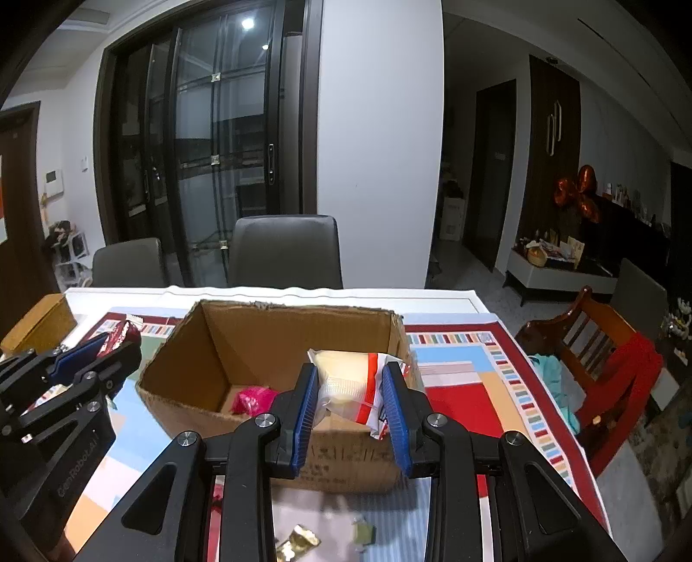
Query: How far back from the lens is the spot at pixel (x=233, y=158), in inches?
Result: Depth: 47.2 in.
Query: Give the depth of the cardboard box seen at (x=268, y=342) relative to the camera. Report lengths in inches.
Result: Approximately 11.9 in.
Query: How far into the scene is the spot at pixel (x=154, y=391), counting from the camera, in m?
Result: 0.185 m, roughly.
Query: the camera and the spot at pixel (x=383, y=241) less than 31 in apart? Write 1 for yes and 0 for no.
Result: 0
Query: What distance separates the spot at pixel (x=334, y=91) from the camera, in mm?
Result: 949 mm.
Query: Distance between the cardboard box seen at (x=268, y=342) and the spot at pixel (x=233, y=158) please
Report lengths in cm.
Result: My estimate is 131.6 cm.
